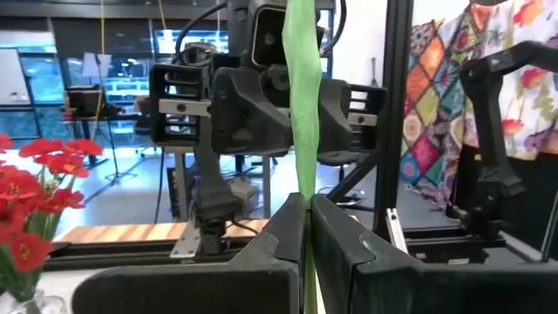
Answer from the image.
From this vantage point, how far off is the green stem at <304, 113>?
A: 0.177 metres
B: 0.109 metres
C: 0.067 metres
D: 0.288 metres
B
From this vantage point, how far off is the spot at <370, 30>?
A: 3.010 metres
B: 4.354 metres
B
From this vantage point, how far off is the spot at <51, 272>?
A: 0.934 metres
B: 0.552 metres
B
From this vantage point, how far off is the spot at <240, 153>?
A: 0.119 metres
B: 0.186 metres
B
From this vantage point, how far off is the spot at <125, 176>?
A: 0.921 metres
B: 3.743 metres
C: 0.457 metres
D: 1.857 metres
B
